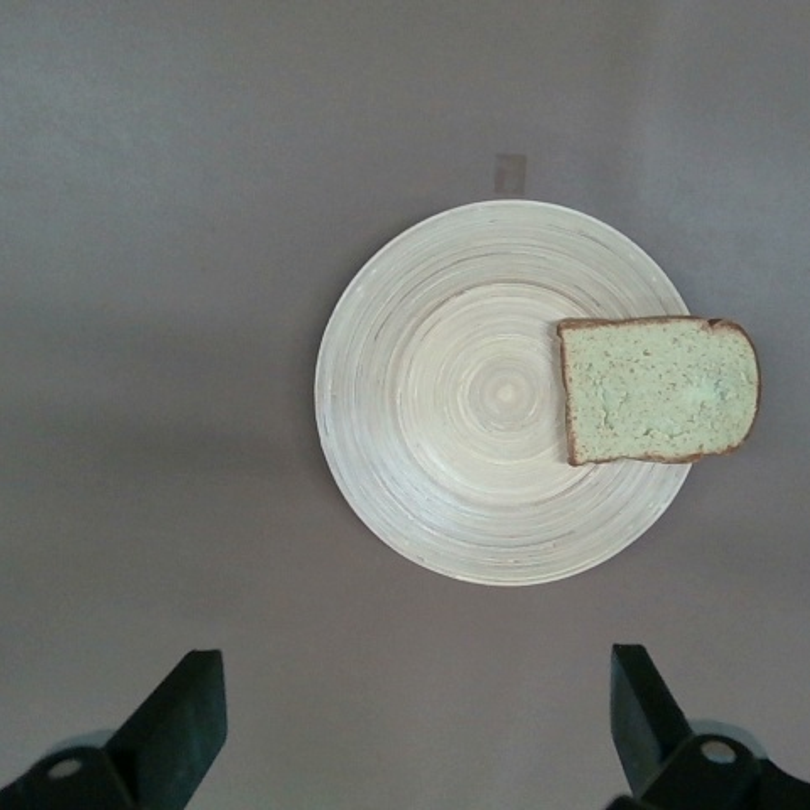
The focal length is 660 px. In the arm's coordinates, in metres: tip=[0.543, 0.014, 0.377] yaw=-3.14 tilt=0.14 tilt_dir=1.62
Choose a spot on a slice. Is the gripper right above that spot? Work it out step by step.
Slice: at (658, 392)
Where the gripper would land: (446, 386)
Error right in the picture ≈ 0.157 m
Error up in the picture ≈ 0.002 m
Picture right, in the arm's axes = (cos(yaw), sin(yaw)) = (cos(-3.14), sin(-3.14)) = (-1.000, -0.002)
Picture up, in the arm's axes = (-sin(yaw), cos(yaw)) = (0.002, -1.000)
Move = error right × picture right + error up × picture up = 0.157 × (-1.000, -0.002) + 0.002 × (0.002, -1.000) = (-0.157, -0.002) m
Target = tip + move = (0.543, 0.014) + (-0.157, -0.002) = (0.386, 0.012) m
Length of the move = √((-0.157)² + (-0.002)²) = 0.157 m
Lined up (within 0.02 m)? 0.157 ≥ 0.02, so no
